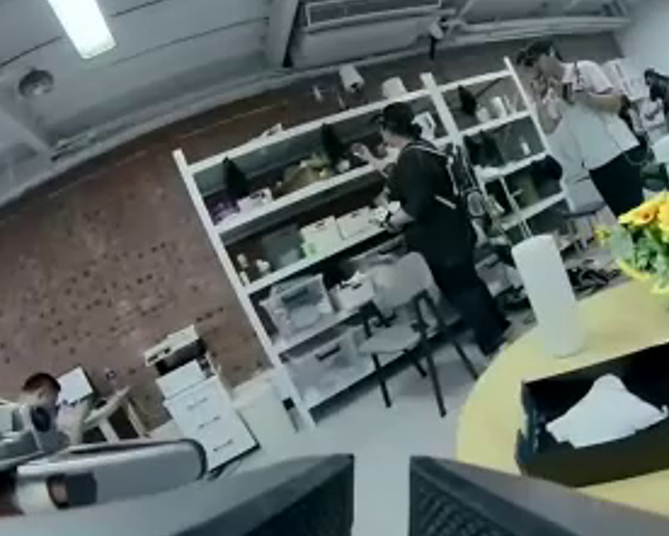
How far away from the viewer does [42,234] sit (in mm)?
2728

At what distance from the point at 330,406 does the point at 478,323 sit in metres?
1.23

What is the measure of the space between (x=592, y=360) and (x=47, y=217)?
12.079 feet

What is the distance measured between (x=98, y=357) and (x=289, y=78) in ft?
9.37

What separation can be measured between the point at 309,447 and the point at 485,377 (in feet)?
6.27

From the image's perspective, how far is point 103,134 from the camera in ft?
9.05

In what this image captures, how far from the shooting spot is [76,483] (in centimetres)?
16.4

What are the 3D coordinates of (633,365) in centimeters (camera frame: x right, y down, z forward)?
(32.3, 10.5, 31.4)

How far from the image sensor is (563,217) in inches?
117.84

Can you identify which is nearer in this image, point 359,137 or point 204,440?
point 204,440

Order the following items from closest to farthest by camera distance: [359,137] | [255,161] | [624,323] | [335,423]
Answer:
[624,323], [335,423], [255,161], [359,137]

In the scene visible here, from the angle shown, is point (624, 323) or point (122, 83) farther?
point (122, 83)

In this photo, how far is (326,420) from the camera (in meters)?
2.38

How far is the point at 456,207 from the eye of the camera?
1.90 metres

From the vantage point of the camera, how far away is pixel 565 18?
3.69 m

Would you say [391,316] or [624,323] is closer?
[624,323]

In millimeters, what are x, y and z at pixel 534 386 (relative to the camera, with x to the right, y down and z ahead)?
(231, 139, 375)

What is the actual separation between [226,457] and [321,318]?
3.907 feet

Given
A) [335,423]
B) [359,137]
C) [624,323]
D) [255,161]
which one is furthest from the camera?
[359,137]

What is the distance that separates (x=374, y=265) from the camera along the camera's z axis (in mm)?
2461

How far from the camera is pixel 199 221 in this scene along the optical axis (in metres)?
2.97

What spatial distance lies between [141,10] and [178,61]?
2.385ft

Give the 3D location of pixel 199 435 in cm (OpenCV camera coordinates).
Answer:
(-94.0, 113.3, 233.3)
